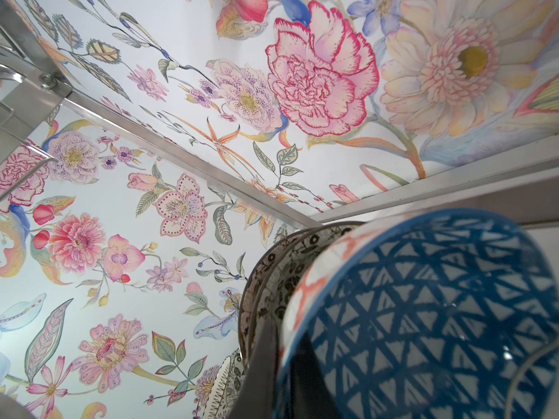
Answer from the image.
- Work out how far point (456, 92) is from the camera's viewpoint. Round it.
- ~8 inches
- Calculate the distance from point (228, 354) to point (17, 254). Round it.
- ~21 inches
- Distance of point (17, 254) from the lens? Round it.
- ~21 inches
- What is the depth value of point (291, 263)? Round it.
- ~6 inches
